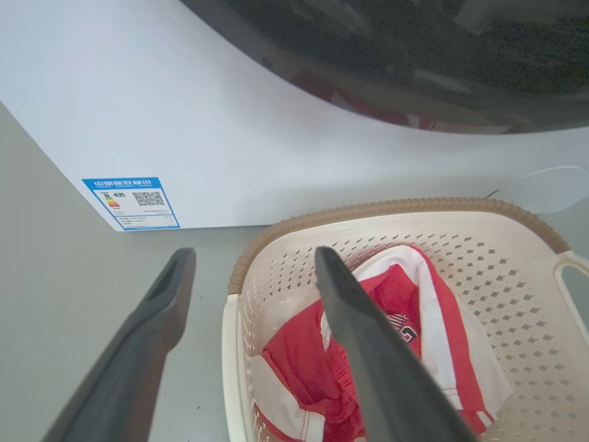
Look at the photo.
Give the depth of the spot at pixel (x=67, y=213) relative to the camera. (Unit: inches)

about 15.5 in

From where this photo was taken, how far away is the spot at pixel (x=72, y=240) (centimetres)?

about 37.4 cm

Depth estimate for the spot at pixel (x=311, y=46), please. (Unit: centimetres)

about 13.8 cm

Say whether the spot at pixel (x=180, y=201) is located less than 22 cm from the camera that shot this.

no

